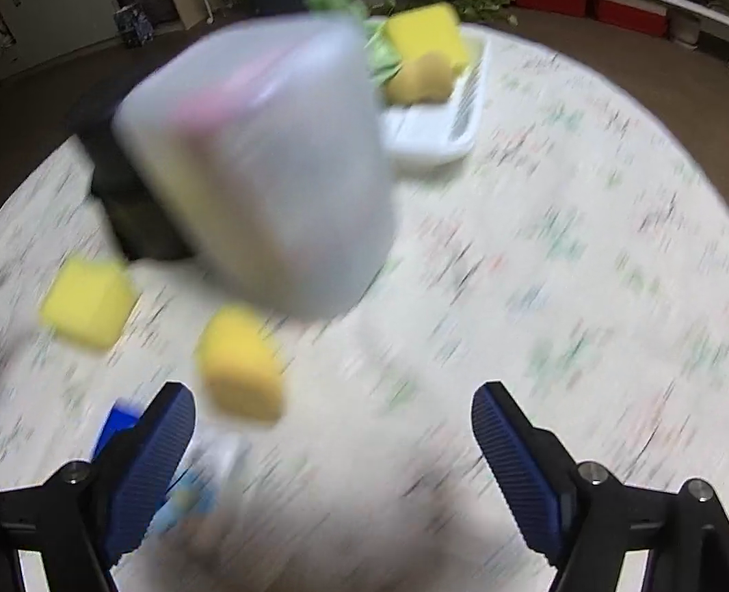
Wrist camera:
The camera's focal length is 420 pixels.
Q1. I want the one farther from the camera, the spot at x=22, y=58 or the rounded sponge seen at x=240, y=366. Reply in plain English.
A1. Farther: the spot at x=22, y=58

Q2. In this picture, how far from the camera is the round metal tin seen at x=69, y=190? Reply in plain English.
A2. This image doesn't seem to have a round metal tin in it.

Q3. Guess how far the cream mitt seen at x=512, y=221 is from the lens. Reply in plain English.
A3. I don't see any cream mitt in this image.

